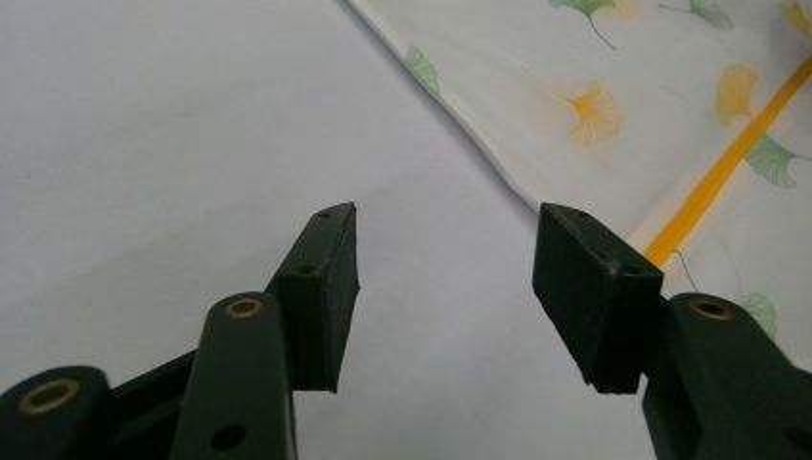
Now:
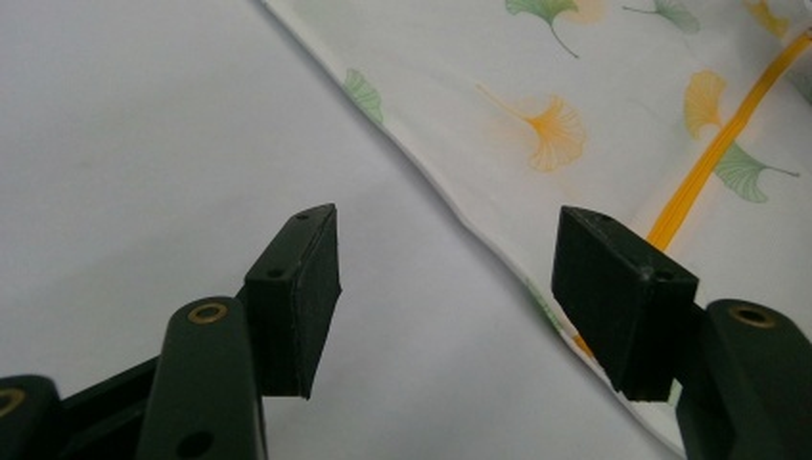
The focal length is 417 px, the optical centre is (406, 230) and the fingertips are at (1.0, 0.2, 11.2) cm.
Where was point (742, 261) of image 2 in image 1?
[769, 242]
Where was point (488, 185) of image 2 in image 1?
[533, 154]
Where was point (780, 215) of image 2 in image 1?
[808, 201]
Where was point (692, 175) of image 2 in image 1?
[722, 161]
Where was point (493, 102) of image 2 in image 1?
[537, 82]
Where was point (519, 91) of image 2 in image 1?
[561, 74]
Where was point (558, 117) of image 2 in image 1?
[596, 100]
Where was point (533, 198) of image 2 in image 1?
[574, 169]
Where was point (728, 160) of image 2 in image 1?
[758, 148]
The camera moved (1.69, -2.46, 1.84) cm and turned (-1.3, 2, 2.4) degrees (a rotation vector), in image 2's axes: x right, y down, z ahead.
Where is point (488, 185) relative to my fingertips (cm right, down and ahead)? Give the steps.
Same point in image 1: (533, 154)
Lens distortion: small
Corrected for the turn = (533, 154) rotated by (1.3, -2, -2.4) degrees = (514, 140)
Disparity in y = 140 - 185 = -45 px
Pixels from centre = 140 - 230 = -90 px
Depth = (focal length * move down - pixels from centre * move ahead) / disparity = (417 * (-2.46) - (-90) * 1.84) / (-45) = (-1025.82 - (-165.6)) / (-45) = -860.22 / (-45) = 19.1 cm
Right of the camera = (x - centre x) * depth / focal length = (488 - 406) * 19.1 / 417 = 3.8 cm
Down from the camera = (y - centre y) * depth / focal length = (185 - 230) * 19.1 / 417 = -2.1 cm
From the fingertips = (right, down, depth) - fingertips = (3.8, -2.1, 19.1) - (1.0, 0.2, 11.2) = (2.8, -2.3, 7.9) cm
Is that point where the fingertips would close? no
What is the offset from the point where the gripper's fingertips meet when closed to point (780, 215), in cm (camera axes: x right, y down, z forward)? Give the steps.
Same point in image 1: (808, 201)
Lens distortion: small
Corrected for the turn = (808, 201) rotated by (1.3, -2, -2.4) degrees = (780, 177)
Disparity in y = 177 - 215 = -38 px
Pixels from centre = 177 - 230 = -53 px
Depth = (focal length * move down - pixels from centre * move ahead) / disparity = (417 * (-2.46) - (-53) * 1.84) / (-38) = (-1025.82 - (-97.52)) / (-38) = -928.3 / (-38) = 24.4 cm
Right of the camera: about 22.1 cm
Down from the camera: about -0.9 cm
From the fingertips = (right, down, depth) - fingertips = (22.1, -0.9, 24.4) - (1.0, 0.2, 11.2) = (21.1, -1.1, 13.2) cm
Is that point where the fingertips would close? no
